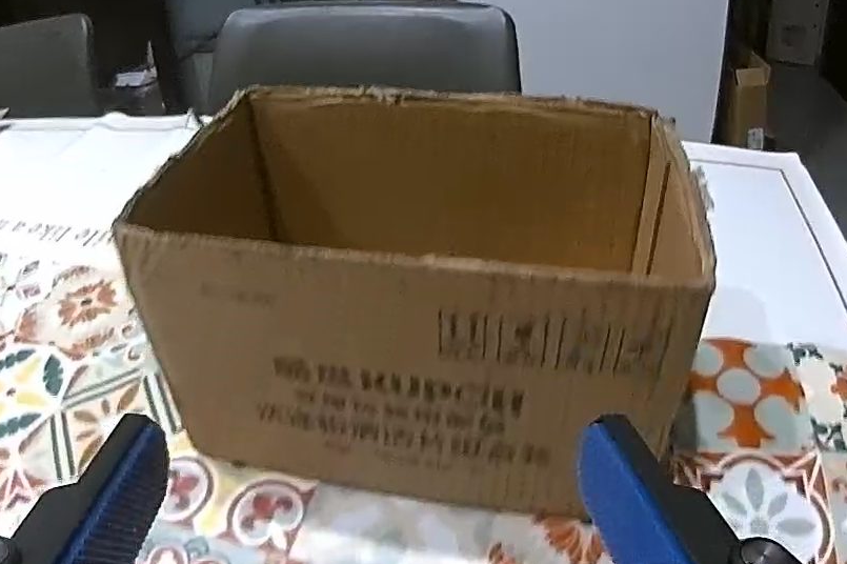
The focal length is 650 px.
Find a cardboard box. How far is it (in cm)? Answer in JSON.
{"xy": [402, 294], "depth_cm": 22.1}
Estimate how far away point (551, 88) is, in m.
1.38
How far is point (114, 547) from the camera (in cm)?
8.9
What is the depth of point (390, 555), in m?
0.28
